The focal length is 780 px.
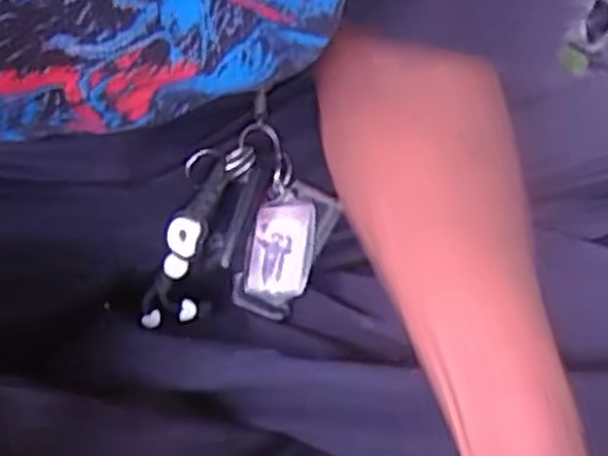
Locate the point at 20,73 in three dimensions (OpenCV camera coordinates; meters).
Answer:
(-0.105, -0.058, 0.278)

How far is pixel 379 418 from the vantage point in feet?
1.25

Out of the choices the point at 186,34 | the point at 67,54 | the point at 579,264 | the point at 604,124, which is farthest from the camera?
the point at 604,124

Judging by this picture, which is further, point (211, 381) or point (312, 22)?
point (211, 381)

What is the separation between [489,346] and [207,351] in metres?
0.15

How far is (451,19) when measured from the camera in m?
0.32

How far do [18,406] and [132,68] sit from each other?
5.69 inches

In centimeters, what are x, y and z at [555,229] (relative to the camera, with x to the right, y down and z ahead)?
(10.8, 0.1, 37.2)

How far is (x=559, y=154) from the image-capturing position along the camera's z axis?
1.299 feet

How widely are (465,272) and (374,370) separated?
7.8cm

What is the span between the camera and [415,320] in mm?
333

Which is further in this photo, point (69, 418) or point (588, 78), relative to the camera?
point (588, 78)

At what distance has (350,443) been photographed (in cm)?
40.0

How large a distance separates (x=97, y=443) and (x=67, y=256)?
118 millimetres

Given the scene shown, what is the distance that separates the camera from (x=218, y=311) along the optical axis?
45.2cm

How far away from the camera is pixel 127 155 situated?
417mm

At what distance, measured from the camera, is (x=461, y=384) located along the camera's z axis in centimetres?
30.8

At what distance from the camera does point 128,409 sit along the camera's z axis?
1.137 feet

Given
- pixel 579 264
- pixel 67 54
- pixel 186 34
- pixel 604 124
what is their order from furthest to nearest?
pixel 604 124 > pixel 579 264 > pixel 186 34 > pixel 67 54

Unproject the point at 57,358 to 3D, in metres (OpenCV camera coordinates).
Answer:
(-0.131, 0.070, 0.402)

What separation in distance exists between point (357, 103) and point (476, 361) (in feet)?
0.44
